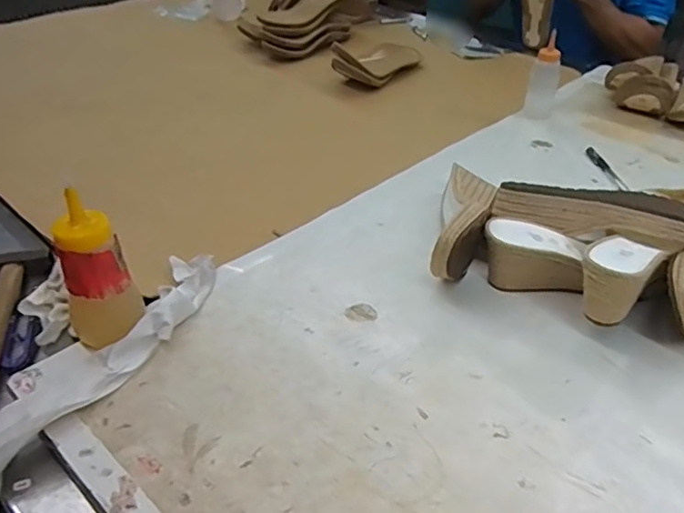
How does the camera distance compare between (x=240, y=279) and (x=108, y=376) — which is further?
(x=240, y=279)

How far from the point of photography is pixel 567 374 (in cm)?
52.9

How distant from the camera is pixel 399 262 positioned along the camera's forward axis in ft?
2.175

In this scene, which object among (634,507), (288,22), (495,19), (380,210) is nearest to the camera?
(634,507)

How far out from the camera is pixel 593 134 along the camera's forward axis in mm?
944

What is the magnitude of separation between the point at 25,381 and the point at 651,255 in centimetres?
57.7

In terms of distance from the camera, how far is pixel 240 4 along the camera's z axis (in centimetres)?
150.7

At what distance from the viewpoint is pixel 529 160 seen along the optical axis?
0.875 metres

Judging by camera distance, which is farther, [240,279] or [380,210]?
[380,210]

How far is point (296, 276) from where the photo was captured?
0.640 metres

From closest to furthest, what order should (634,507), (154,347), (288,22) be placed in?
(634,507) → (154,347) → (288,22)

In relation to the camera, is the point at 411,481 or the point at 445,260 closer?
the point at 411,481

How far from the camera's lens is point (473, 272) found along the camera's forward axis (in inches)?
25.31

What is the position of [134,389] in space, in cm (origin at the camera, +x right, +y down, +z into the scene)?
(-18.2, 11.7, 51.4)

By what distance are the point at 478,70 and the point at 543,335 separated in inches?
31.78

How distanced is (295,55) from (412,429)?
986mm

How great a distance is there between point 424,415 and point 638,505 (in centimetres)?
17.3

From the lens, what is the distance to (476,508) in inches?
16.70

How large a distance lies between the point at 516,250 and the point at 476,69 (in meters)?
0.764

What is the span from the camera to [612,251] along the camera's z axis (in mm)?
516

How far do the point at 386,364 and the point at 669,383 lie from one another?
25.9 cm

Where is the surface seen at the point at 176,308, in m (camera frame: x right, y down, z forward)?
(-0.156, 0.049, 0.551)

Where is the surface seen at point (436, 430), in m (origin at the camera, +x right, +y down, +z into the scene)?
(0.078, 0.145, 0.478)
